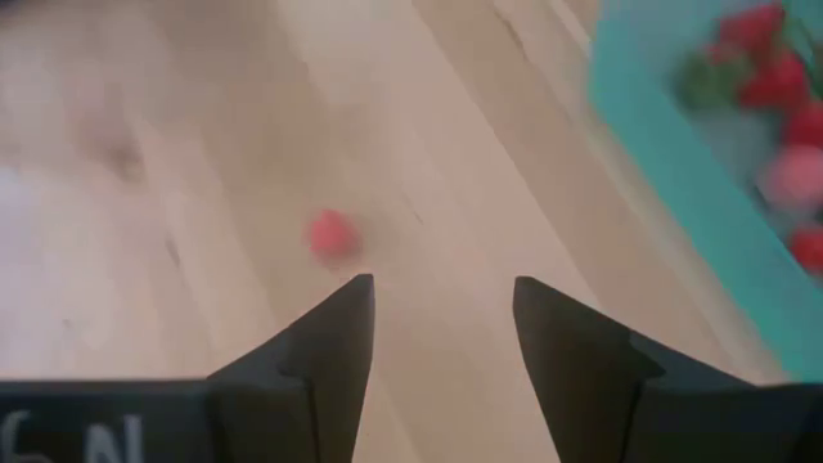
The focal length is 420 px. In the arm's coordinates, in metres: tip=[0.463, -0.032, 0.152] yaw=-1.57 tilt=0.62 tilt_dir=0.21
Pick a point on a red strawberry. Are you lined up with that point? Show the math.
Red strawberry: at (776, 90)
Going straight down, the gripper lands at: (467, 325)
Error right in the image ≈ 0.191 m
Error up in the image ≈ 0.139 m
Image right, in the arm's axes = (cos(yaw), sin(yaw)) = (cos(-1.57), sin(-1.57)) = (0.001, -1.000)
Image up, in the arm's axes = (-sin(yaw), cos(yaw)) = (1.000, 0.001)
Move = error right · image right + error up · image up = 0.191 · (0.001, -1.000) + 0.139 · (1.000, 0.001) = (0.139, -0.191) m
New position = tip + move = (0.463, -0.032) + (0.139, -0.191) = (0.602, -0.223) m
Distance to move = √(0.139² + (-0.191)²) = 0.236 m
Lined up (within 0.02 m)? 0.236 ≥ 0.02, so no
